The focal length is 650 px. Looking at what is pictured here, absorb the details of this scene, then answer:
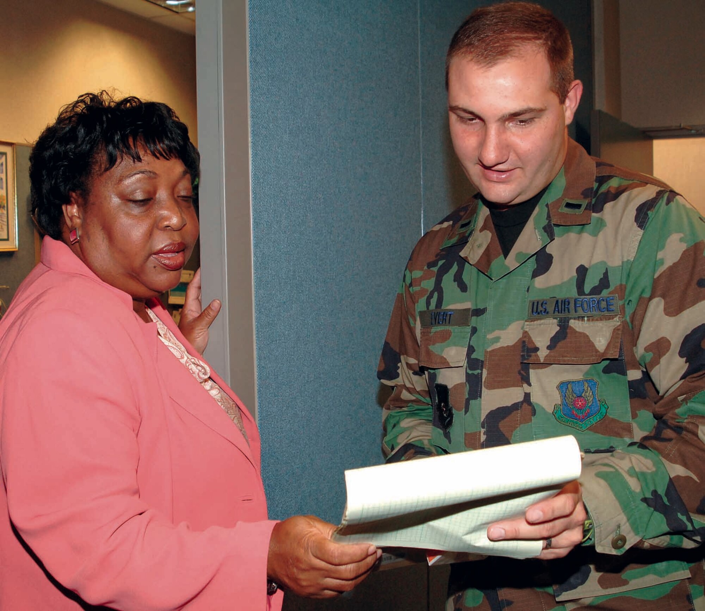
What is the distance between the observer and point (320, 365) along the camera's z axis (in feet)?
5.77

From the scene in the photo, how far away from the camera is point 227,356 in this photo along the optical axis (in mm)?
1502

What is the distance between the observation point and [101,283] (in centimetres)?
107

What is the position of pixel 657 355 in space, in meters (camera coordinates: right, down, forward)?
(0.50, 0.08, 1.08)

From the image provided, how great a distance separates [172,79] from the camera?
407cm

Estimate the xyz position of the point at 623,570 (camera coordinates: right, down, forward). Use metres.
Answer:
(0.48, 0.47, 1.15)

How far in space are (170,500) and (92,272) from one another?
395 millimetres

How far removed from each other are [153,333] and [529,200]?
2.56ft

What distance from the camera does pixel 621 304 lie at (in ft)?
3.78

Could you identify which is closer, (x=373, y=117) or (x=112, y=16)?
(x=373, y=117)

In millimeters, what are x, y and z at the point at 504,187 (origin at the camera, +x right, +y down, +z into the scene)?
(291, -226, 1245)

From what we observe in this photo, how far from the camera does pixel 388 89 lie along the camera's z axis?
6.61 ft

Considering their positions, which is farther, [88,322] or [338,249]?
[338,249]

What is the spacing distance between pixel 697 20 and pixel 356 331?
152 inches

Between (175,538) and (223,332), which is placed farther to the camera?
(223,332)

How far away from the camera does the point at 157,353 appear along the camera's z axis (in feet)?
3.64

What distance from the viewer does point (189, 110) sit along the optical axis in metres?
4.19

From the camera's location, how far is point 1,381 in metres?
0.88

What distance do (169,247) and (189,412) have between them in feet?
0.94

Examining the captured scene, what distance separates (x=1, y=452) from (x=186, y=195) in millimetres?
530

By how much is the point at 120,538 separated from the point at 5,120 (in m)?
2.63

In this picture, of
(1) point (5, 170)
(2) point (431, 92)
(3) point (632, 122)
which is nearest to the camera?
(2) point (431, 92)

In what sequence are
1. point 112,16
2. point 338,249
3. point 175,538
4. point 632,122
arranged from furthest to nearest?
point 632,122
point 112,16
point 338,249
point 175,538
